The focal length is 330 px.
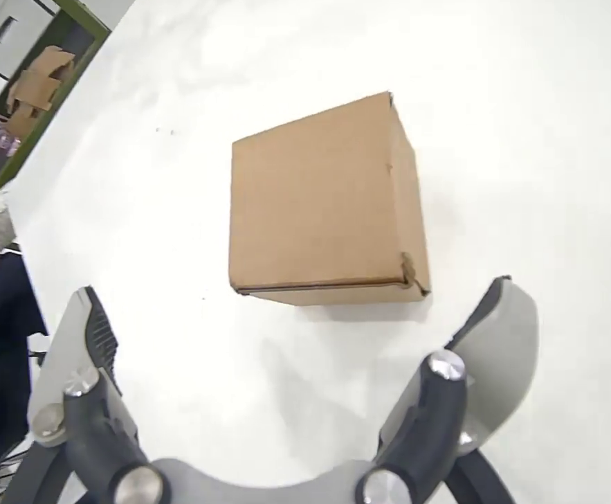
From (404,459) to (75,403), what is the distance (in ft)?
0.240

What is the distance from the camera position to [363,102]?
0.500ft

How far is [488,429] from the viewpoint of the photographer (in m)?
0.074

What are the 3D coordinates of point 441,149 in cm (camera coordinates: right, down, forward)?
(8.4, -6.4, 21.5)

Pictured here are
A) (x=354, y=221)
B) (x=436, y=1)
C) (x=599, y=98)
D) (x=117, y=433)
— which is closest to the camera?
(x=117, y=433)

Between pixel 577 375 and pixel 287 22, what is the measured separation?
1.064 ft

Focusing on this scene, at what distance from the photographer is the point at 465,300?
0.190 m

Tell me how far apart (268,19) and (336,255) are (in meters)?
0.266

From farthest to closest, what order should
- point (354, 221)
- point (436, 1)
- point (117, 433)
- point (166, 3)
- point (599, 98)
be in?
point (166, 3) > point (436, 1) > point (599, 98) > point (354, 221) > point (117, 433)

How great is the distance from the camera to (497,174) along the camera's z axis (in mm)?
199

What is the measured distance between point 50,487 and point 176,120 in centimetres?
31.2

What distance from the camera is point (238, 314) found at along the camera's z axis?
242 millimetres

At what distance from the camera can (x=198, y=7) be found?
0.337 meters

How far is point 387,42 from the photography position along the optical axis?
24.6 centimetres

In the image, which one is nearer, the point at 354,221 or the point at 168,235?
the point at 354,221

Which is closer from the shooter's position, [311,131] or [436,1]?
[311,131]

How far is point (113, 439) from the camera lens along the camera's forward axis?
6.4 cm

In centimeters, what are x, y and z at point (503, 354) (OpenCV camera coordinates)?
(4.7, 2.4, 7.9)

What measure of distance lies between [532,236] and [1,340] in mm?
668

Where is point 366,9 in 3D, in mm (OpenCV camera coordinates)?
(46, -187, 260)

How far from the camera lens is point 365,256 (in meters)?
0.136

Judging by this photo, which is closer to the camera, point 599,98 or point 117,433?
point 117,433

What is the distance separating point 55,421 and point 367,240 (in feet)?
0.384
